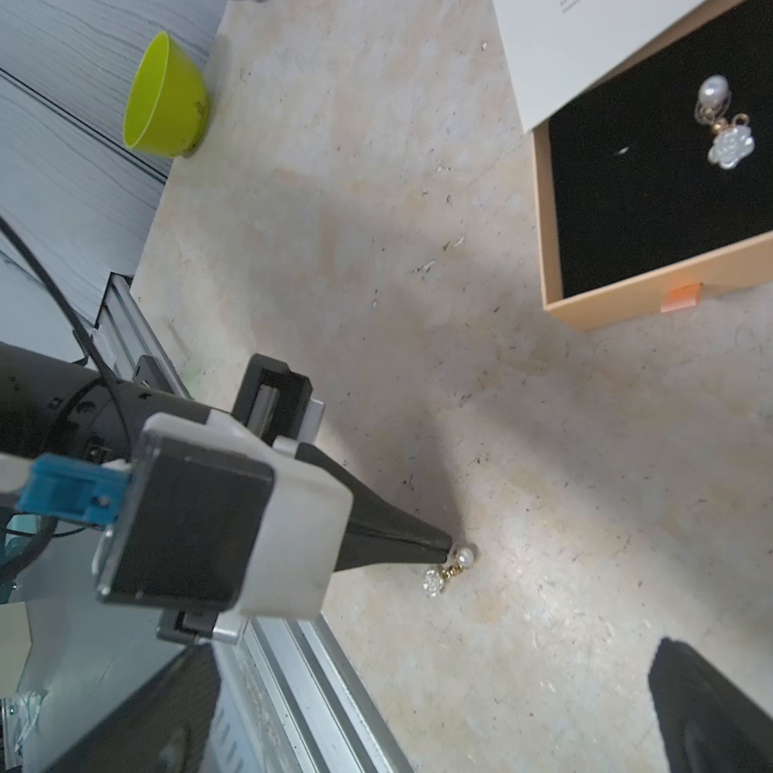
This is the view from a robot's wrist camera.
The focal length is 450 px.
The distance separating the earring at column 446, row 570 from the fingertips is 12 cm.
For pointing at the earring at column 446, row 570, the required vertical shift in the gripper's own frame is down.
